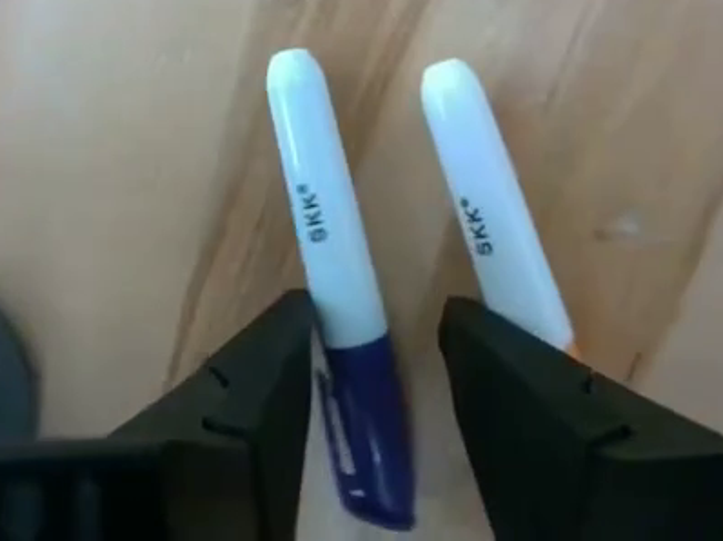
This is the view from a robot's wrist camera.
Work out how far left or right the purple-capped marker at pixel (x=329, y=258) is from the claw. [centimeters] 1.0cm to the left
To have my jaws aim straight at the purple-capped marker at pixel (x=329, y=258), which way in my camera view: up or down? up
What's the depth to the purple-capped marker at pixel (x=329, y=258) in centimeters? 9.8cm
